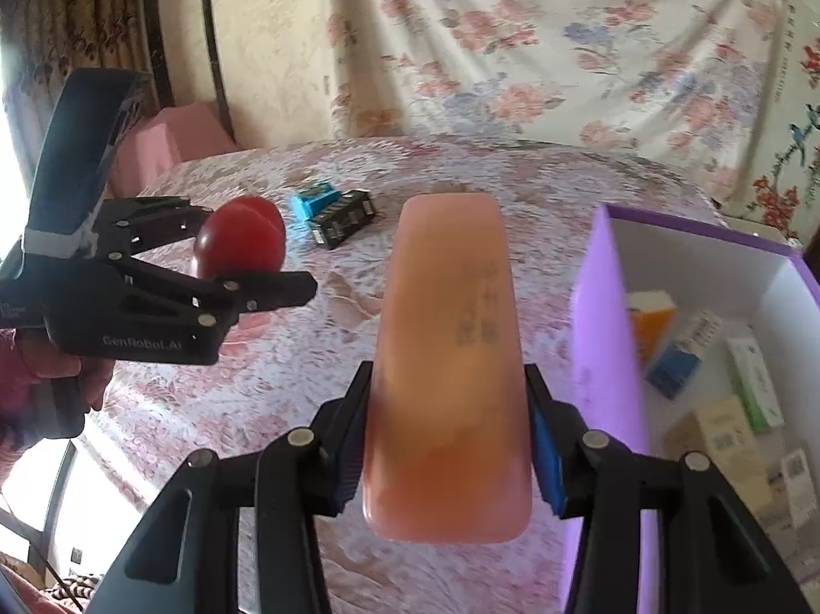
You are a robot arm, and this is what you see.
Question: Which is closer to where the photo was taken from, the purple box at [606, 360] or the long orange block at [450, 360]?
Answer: the long orange block

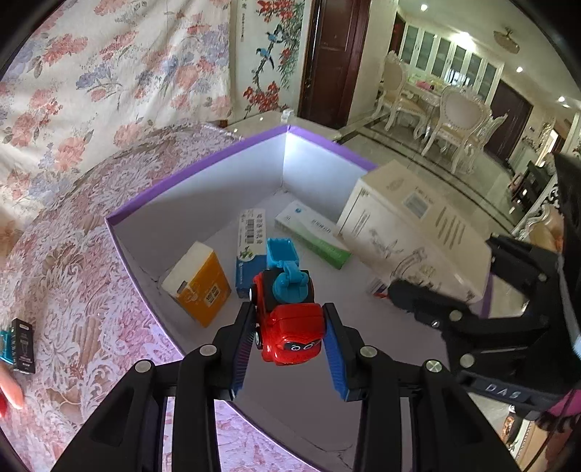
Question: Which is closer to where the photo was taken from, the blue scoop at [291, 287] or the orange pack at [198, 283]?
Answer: the blue scoop

